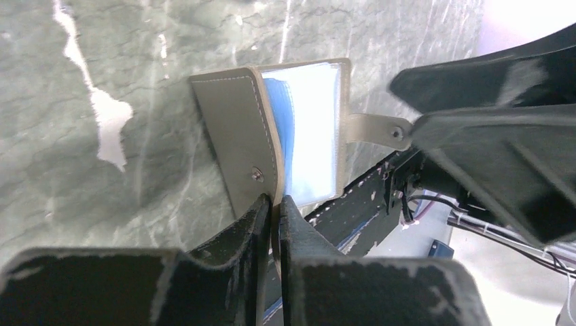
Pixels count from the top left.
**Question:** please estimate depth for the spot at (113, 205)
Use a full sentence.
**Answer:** Judging by eye, the spot at (113, 205) is 144 mm from the camera.

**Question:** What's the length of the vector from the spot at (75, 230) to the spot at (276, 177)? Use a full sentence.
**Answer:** A straight line from the spot at (75, 230) to the spot at (276, 177) would be 97 mm long.

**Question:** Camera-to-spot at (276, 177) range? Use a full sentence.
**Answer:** The distance from the camera to the spot at (276, 177) is 128 mm.

